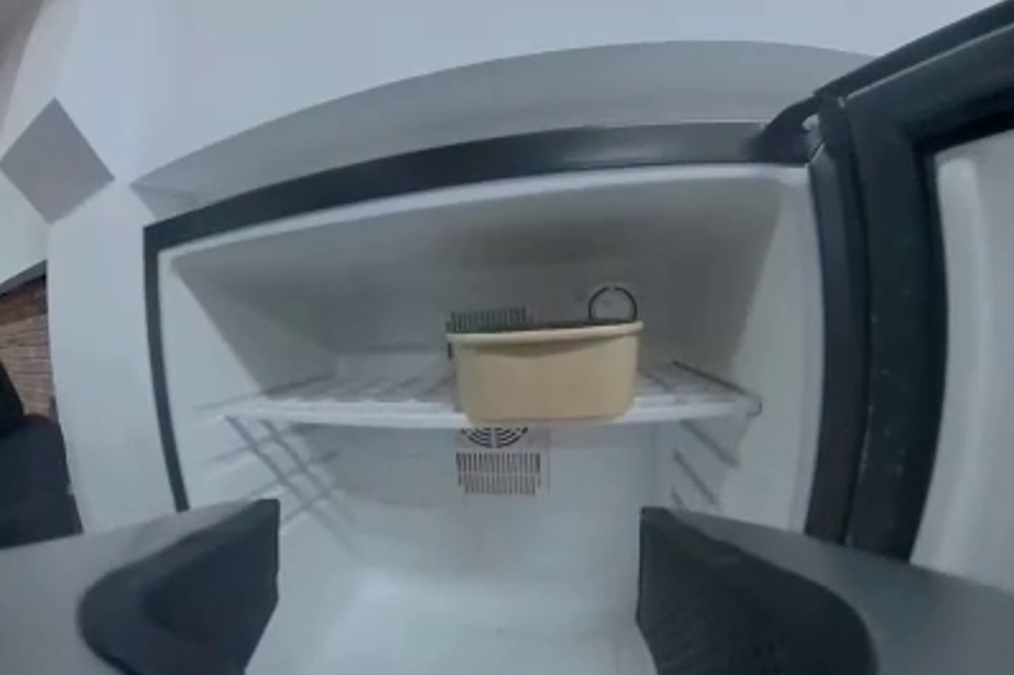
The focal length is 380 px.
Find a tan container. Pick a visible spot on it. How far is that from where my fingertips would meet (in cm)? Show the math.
Where the fingertips would meet: at (439, 513), depth ~ 10.7 cm
Tan container: at (546, 370), depth ~ 18.5 cm
Forward = object depth - fingertip depth = 18.5 - 10.7 = 7.8 cm
Right of the fingertips ~ 4.8 cm
Down from the fingertips ~ -3.4 cm
Distance = sqrt(forward**2 + right**2 + down**2) = sqrt(7.8**2 + 4.8**2 + (-3.4)**2) = 9.8 cm
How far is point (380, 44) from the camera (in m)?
0.452
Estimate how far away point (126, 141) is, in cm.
57.0
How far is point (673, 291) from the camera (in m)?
0.328
